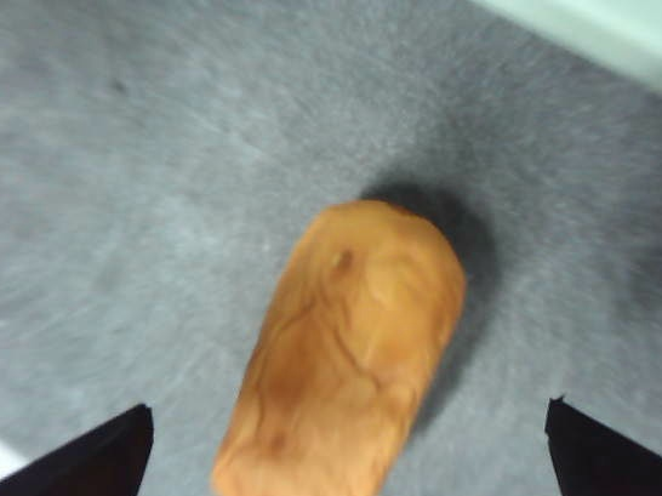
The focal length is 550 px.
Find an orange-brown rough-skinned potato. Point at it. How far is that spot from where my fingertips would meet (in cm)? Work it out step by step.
Where the fingertips would meet: at (353, 420), depth ≈ 12.3 cm
Orange-brown rough-skinned potato: at (365, 308), depth ≈ 12.6 cm
Forward = object depth - fingertip depth = 12.6 - 12.3 = 0.3 cm
Right of the fingertips ≈ 0.3 cm
Down from the fingertips ≈ -2.5 cm
Total distance = √(forward² + right² + down²) = √(0.3² + 0.3² + (-2.5)²) = 2.5 cm
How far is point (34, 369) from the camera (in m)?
0.20
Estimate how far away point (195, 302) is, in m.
0.18
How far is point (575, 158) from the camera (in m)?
0.15
